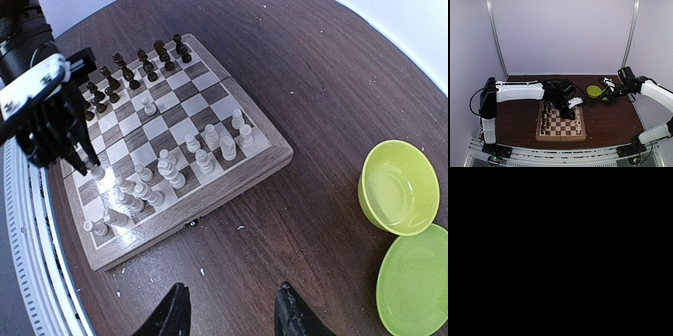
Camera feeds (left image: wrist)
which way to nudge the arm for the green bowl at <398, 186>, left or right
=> right
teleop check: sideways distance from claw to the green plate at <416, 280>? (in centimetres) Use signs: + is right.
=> 23.9
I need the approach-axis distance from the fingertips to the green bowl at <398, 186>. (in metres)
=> 0.160
